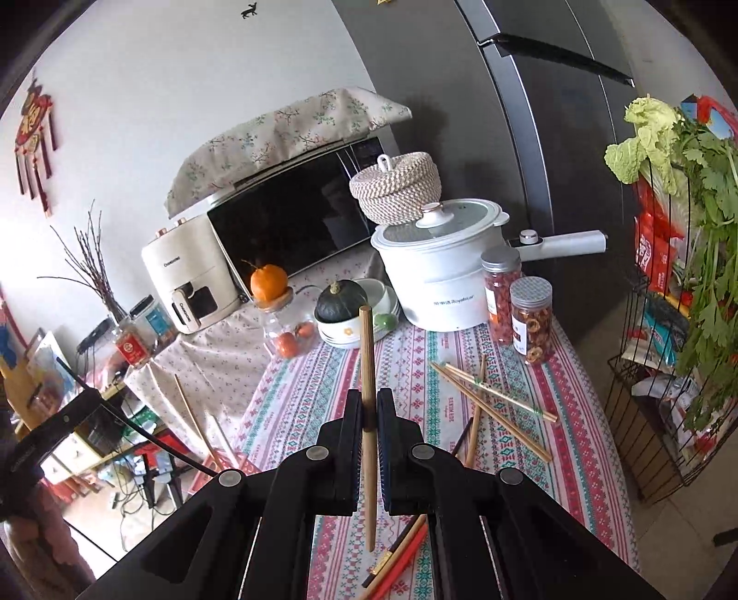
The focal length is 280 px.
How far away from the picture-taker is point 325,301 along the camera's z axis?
0.534 metres

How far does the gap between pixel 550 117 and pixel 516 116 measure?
7.5 cm

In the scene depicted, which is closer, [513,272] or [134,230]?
[513,272]

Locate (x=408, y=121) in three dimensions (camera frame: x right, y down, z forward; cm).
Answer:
(11.7, -62.8, 71.1)

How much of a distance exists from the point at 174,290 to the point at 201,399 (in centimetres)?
34.4

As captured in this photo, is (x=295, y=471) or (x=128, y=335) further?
(x=128, y=335)

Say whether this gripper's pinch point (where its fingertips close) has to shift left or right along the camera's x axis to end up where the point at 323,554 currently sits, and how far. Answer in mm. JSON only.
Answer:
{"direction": "left", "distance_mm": 57}

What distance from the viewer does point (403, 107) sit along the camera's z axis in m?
0.505

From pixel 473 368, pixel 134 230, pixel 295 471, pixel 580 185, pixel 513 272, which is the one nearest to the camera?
pixel 295 471

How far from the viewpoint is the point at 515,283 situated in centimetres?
34.2

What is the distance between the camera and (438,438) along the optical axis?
34.0cm

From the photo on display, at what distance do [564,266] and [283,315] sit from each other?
635 millimetres

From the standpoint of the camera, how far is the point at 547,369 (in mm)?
351

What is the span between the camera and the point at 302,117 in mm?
493

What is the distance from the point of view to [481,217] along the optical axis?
1.354 ft

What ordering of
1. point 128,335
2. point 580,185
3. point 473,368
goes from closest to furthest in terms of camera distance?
point 473,368 → point 580,185 → point 128,335

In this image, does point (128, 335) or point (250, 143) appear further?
point (128, 335)

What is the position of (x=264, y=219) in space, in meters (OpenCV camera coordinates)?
(-0.244, -0.241, 0.591)

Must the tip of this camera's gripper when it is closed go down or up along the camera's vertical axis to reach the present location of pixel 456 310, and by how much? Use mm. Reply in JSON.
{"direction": "up", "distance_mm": 59}

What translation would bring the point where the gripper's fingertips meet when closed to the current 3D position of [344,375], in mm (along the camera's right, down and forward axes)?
(-48, 53, 374)

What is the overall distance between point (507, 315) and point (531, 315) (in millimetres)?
64

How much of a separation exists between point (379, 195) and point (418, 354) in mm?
278

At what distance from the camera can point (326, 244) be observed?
67.6 centimetres

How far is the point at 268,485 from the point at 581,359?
0.850 m

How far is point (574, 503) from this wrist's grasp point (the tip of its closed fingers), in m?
0.263

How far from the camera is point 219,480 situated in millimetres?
66

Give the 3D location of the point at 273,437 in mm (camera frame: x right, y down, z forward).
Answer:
(-162, 187, 430)
